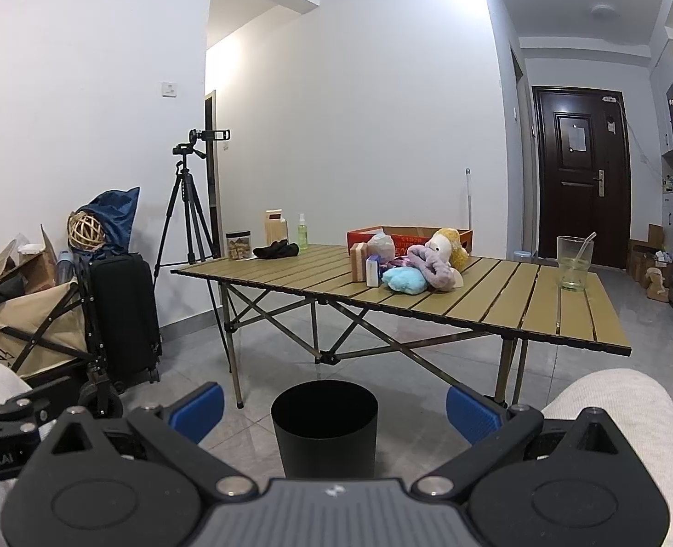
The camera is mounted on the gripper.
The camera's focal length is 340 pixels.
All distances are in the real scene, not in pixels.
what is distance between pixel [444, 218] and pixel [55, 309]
About 2.10 m apart.
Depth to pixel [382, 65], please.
I'd estimate 2.13 m.
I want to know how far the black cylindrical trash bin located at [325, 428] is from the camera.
The camera is 0.77 m from the black cylindrical trash bin located at [325, 428].
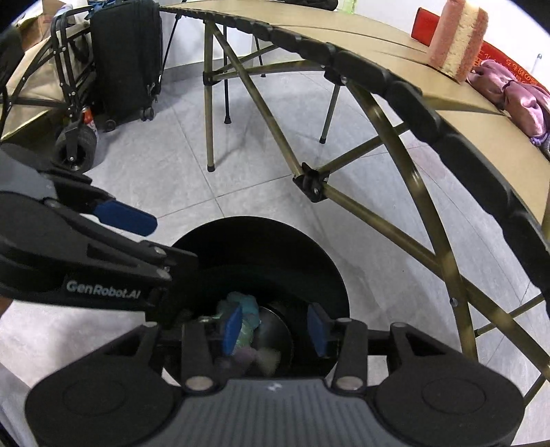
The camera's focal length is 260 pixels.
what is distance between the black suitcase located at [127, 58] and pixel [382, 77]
About 0.97 m apart.
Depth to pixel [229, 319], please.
I'd estimate 0.11 m.
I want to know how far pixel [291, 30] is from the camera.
The camera is 0.12 m from pixel [291, 30].
